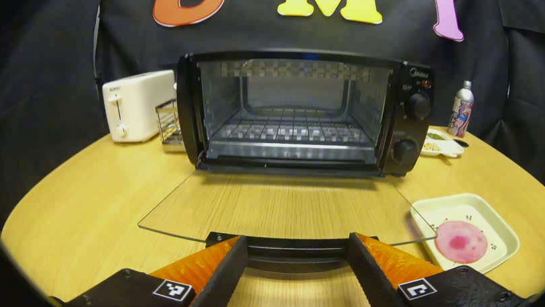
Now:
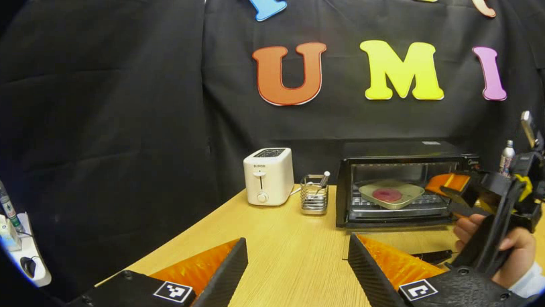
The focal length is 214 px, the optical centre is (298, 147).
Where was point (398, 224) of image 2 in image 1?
[290, 171]
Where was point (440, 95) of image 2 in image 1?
[376, 19]
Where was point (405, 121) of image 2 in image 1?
[327, 42]
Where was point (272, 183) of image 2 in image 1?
[131, 111]
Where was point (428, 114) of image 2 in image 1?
[359, 38]
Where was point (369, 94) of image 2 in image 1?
[282, 9]
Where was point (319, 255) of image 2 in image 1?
[148, 216]
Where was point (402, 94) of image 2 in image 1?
[327, 11]
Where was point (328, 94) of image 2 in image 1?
[231, 11]
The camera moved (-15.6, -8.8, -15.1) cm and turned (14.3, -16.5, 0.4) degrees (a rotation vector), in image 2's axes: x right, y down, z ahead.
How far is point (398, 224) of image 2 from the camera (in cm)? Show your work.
In image 1: (290, 171)
Lens distortion: too large to triangulate
Estimated depth ≈ 41.2 cm
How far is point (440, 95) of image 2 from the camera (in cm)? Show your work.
In image 1: (376, 19)
Lens distortion: too large to triangulate
Estimated depth ≈ 67.9 cm
